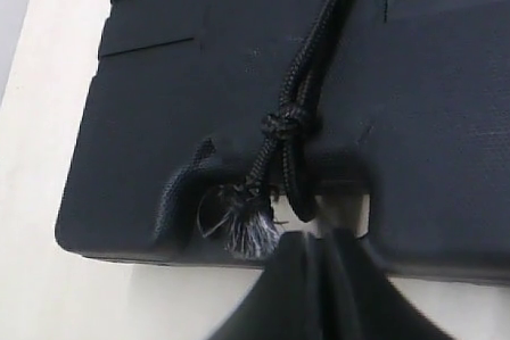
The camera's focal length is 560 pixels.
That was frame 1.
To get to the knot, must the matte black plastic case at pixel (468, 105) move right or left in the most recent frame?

left

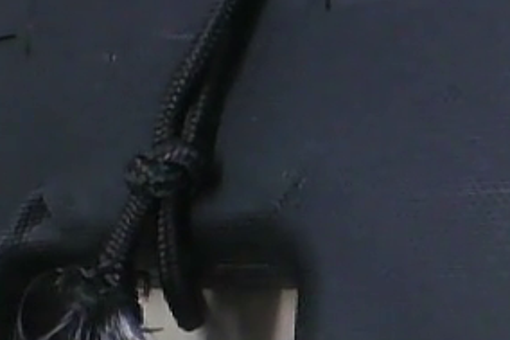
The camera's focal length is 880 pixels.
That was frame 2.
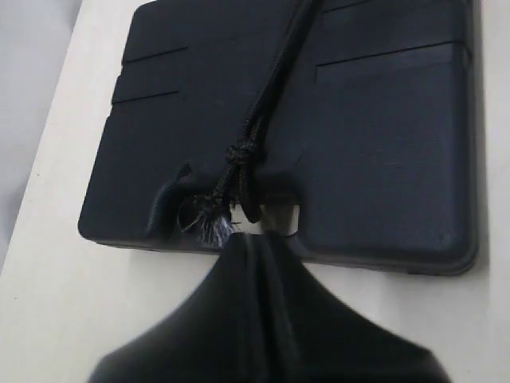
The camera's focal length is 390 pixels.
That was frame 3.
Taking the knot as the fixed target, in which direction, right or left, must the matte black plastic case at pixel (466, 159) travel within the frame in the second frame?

left

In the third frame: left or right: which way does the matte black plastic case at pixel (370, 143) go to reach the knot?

left

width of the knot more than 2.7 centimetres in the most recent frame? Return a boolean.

False

